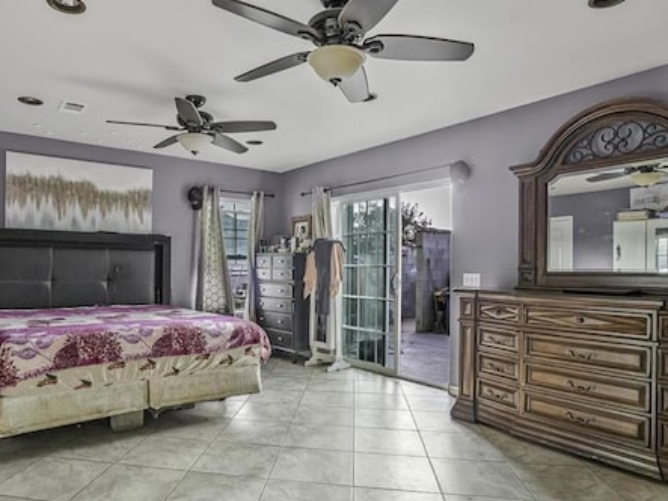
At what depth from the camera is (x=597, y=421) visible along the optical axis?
3150 mm

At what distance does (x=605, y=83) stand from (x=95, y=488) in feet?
14.4

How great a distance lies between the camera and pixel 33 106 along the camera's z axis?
3878mm

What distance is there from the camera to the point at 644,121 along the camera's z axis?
3.52m

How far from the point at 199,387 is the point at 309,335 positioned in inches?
99.8

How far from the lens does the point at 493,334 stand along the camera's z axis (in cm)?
374

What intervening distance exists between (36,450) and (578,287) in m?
4.06

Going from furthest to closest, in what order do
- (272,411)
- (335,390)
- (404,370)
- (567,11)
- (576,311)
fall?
(404,370) → (335,390) → (272,411) → (576,311) → (567,11)

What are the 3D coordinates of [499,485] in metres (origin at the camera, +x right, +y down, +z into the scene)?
(0.93, 1.34, 2.73)

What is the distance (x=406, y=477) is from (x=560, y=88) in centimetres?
309

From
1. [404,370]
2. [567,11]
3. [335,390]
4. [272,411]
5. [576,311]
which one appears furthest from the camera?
[404,370]

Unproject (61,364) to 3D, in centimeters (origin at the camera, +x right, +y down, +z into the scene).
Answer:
(-178, 74, 280)

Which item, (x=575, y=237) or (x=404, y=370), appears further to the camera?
(x=404, y=370)

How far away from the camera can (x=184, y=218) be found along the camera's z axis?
19.4 feet

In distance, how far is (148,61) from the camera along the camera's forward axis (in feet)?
10.1

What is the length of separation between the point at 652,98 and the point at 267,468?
3.56 meters

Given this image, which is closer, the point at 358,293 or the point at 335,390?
the point at 335,390

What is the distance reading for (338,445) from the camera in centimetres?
320

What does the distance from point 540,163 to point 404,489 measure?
9.06 feet

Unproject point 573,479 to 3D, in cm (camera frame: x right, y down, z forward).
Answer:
(140, 136, 288)

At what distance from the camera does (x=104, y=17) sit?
2512mm

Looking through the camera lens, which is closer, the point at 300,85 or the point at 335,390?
the point at 300,85

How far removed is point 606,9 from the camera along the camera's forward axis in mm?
2707
